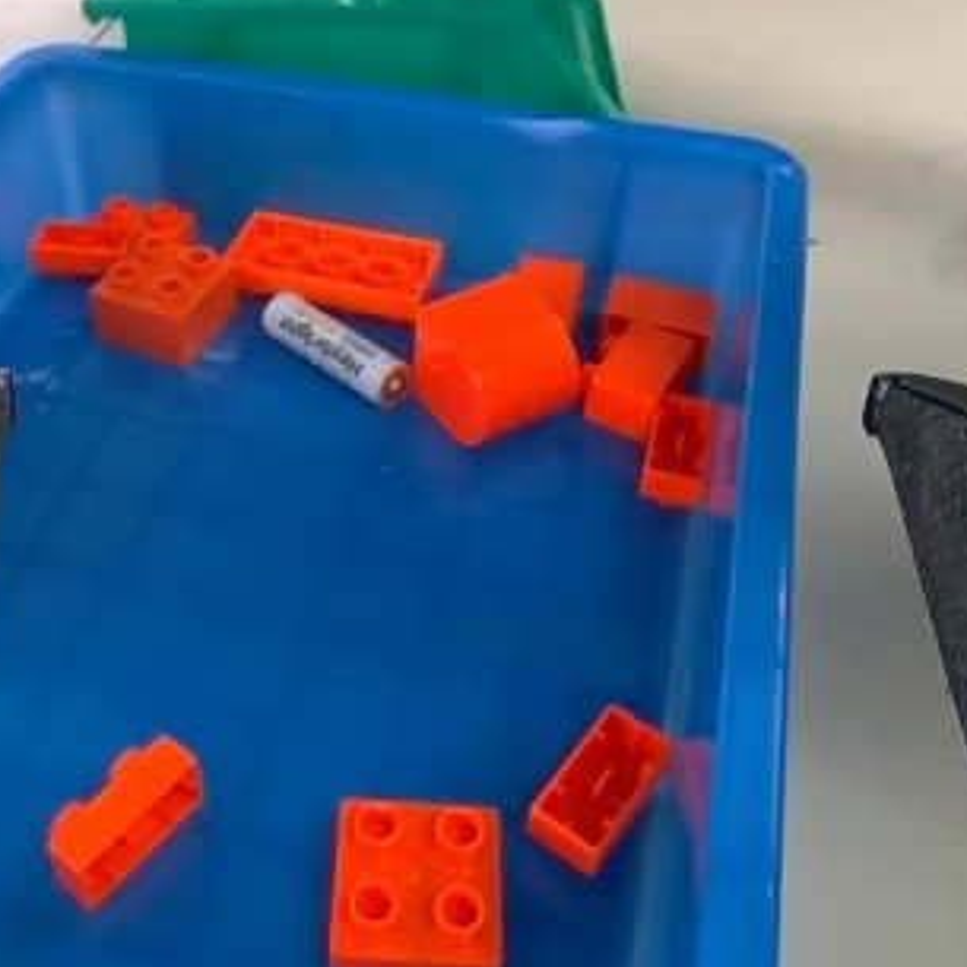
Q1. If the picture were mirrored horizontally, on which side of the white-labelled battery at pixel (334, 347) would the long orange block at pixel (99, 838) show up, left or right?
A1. Right.

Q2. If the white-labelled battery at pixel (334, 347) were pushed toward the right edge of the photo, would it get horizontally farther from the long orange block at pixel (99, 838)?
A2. Yes.

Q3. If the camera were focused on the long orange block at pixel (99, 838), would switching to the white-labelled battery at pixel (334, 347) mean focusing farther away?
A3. Yes.

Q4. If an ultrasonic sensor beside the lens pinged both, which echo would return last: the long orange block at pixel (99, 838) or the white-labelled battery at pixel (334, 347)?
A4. The white-labelled battery.

